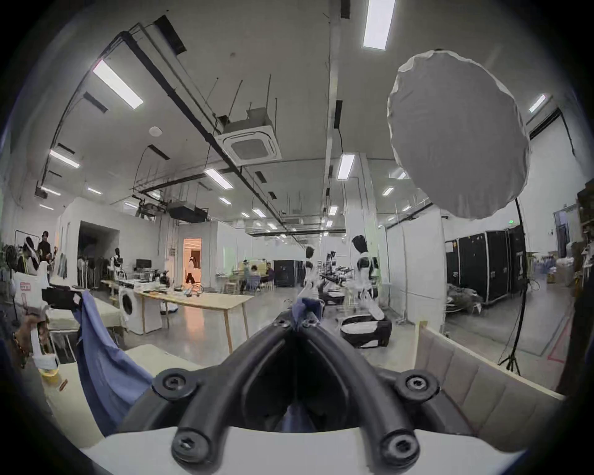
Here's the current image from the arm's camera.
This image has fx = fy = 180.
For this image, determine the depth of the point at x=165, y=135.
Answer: I'd estimate 409.3 cm.
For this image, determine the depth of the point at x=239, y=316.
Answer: I'd estimate 373.8 cm.
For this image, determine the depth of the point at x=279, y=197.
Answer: I'd estimate 967.3 cm.
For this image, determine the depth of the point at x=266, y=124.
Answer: I'd estimate 243.9 cm.
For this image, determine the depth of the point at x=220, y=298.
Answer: I'd estimate 209.0 cm.
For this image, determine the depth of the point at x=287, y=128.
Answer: I'd estimate 472.6 cm.
